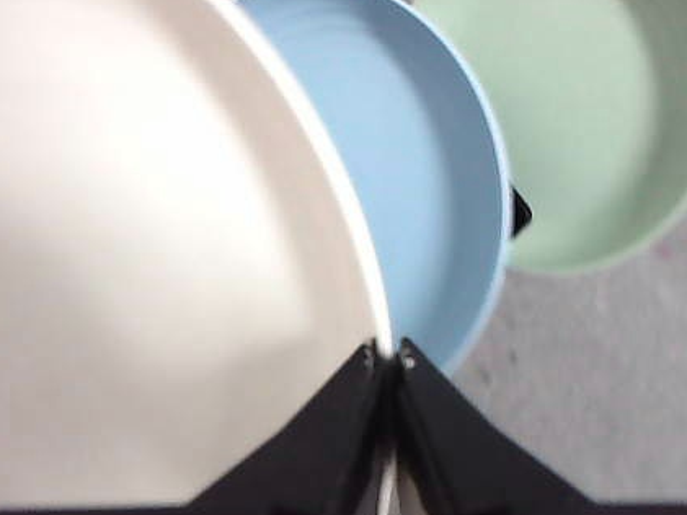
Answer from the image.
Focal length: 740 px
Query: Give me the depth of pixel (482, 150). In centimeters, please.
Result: It's 28.0 centimeters away.
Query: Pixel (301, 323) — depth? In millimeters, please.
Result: It's roughly 153 millimeters from the lens.
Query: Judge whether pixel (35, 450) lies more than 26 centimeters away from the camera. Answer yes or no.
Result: no
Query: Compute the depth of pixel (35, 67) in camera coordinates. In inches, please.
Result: Roughly 6.2 inches from the viewpoint.
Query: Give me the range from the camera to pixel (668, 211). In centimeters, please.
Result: Around 36.0 centimeters.
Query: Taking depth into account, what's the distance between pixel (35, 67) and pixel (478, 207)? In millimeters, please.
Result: ~175 millimeters
